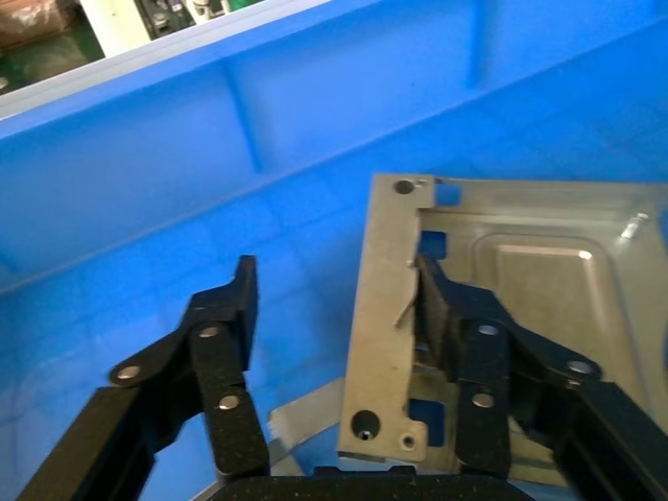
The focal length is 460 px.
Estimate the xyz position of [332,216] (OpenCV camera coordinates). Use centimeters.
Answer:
(-0.1, -1.7, 23.0)

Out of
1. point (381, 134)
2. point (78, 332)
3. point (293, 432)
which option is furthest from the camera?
point (381, 134)

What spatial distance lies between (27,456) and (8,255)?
0.10 metres

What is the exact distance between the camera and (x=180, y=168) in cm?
21.7

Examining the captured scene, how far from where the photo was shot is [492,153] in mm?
246

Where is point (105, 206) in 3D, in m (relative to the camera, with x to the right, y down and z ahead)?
(-0.111, -0.022, 0.213)

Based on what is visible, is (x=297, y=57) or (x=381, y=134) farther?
(x=381, y=134)

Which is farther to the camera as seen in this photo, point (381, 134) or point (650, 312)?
point (381, 134)

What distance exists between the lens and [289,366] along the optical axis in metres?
0.18

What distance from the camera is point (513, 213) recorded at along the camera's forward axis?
0.680ft

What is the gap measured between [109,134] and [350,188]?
11.8 centimetres

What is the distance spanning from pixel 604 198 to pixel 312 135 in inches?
5.43

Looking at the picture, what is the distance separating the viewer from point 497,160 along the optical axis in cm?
24.3

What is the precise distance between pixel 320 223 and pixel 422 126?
3.47 inches

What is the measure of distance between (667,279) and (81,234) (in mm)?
261

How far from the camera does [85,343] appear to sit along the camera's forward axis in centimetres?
19.9

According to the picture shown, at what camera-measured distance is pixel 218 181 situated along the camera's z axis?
0.765ft

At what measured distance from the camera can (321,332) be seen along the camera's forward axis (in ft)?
0.63

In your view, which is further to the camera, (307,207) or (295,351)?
(307,207)

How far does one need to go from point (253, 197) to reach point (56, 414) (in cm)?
13.7

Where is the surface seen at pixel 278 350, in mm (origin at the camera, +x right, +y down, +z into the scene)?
(-24, 42, 188)

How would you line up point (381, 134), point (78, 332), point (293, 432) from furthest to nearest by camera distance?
point (381, 134), point (78, 332), point (293, 432)

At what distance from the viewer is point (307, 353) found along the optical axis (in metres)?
0.19
